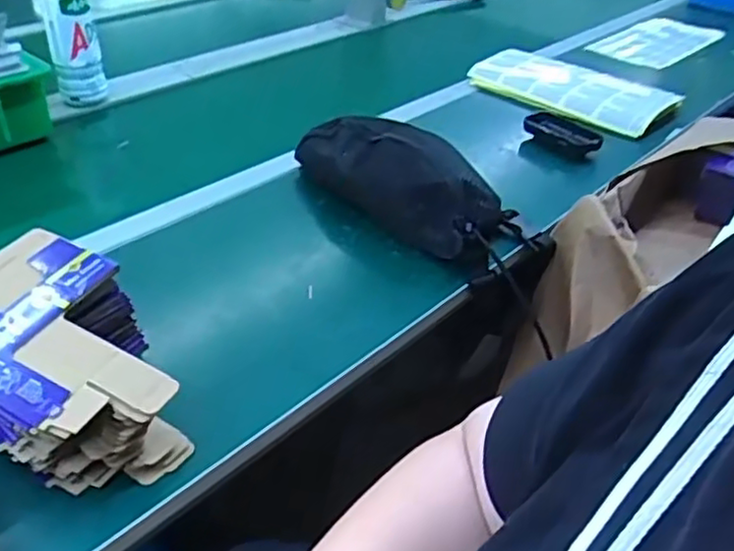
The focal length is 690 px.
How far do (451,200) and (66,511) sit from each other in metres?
0.447

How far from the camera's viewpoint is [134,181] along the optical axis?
108.2 centimetres

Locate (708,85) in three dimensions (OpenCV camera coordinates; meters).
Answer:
(0.568, -0.316, 1.143)

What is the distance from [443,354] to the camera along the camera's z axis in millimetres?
854

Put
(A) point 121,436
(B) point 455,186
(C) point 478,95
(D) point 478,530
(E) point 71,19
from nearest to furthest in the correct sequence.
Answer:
(D) point 478,530
(A) point 121,436
(B) point 455,186
(E) point 71,19
(C) point 478,95

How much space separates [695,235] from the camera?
78.1cm

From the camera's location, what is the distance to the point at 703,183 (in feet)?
2.663

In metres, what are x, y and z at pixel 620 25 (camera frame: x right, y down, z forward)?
(0.539, -0.533, 1.465)

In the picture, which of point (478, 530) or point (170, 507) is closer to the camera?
point (478, 530)

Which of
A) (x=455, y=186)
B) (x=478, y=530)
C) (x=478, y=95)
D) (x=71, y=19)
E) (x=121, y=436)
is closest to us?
(x=478, y=530)

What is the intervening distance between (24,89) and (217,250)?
312mm

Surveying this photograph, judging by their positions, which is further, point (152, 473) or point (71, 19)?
point (71, 19)

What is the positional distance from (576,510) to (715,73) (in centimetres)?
114.0

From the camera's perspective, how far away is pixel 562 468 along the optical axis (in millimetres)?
299

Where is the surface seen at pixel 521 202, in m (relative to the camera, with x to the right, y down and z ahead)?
(0.205, -0.097, 0.913)

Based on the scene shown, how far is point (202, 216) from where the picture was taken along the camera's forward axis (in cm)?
80.8

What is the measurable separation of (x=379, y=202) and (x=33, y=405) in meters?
0.418

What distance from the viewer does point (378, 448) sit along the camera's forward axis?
98.9cm

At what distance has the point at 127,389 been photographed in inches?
18.06

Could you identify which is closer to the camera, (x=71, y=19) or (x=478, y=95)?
(x=71, y=19)

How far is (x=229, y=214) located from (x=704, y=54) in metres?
0.984

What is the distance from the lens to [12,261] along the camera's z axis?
1.759 feet

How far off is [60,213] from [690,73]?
41.84 inches
